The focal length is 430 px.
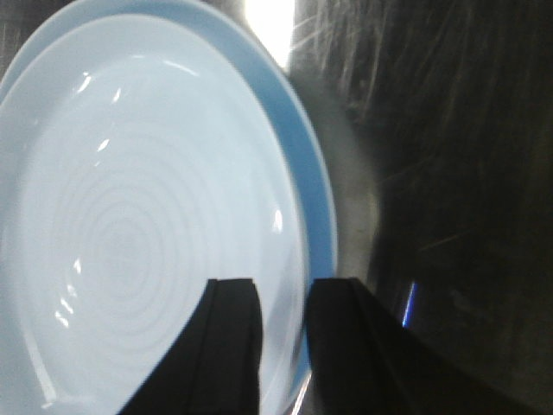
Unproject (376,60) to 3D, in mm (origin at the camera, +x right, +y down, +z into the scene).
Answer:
(34, -45, 145)

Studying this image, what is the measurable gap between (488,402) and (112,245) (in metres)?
0.17

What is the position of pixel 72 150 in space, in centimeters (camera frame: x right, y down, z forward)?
(-9.6, -2.0, 20.3)

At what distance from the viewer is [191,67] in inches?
7.09

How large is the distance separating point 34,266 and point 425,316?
0.607ft

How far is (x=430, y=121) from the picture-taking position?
0.14 m

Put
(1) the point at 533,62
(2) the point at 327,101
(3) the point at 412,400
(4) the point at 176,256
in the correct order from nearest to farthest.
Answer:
(3) the point at 412,400 → (1) the point at 533,62 → (2) the point at 327,101 → (4) the point at 176,256

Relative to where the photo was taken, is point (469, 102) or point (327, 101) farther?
point (327, 101)

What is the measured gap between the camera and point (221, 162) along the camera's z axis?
177 mm

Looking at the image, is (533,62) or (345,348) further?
(533,62)

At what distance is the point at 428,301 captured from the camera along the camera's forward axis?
0.470ft

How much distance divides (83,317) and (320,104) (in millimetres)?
148

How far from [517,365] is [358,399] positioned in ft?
0.30

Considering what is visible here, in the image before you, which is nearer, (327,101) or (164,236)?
(327,101)

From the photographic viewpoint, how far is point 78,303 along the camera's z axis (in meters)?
0.20

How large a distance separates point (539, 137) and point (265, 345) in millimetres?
105

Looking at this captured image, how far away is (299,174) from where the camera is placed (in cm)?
14.6

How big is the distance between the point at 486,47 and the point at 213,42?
0.334ft

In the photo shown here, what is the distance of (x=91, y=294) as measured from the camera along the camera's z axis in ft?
0.66

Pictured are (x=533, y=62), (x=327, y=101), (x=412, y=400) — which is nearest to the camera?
(x=412, y=400)

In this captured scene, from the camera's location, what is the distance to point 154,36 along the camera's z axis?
0.18 m

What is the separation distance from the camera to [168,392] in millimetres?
68

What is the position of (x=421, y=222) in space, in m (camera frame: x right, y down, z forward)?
(0.048, 0.010, 0.142)
